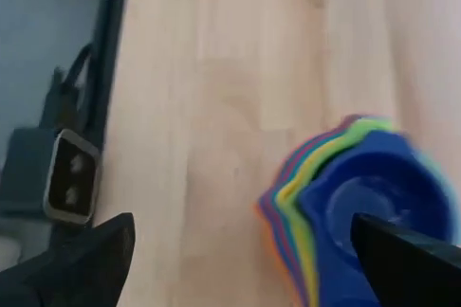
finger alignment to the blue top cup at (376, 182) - 55 millimetres right; 6 millimetres up.
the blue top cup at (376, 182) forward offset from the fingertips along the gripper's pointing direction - 23 millimetres.
